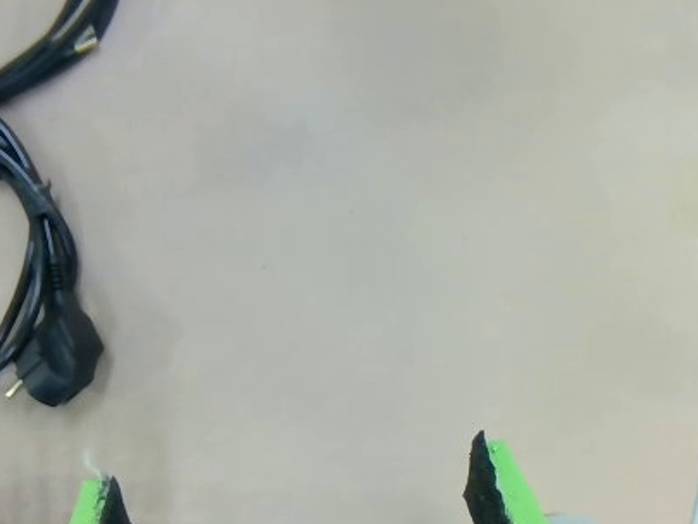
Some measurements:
So how far away from us is the spot at (567,364) in this picture, in inches? 11.9 inches
What's the range from the camera to the spot at (500,73), in inches? 12.3 inches
Checking: how far is the spot at (100,340) from my camera right now, in inches? 11.5 inches
Please estimate how far the spot at (37,268) lies from the spot at (104,87). [inches] 4.0 inches
Is the spot at (56,419) at less than 30 inches from the camera? Write 1 for yes and 0 for no. 1
At what distance from the camera does the spot at (138,324) appear, in inches? 11.6 inches
Between the spot at (138,324) and the spot at (100,340), how far is it, in inches? 0.8 inches
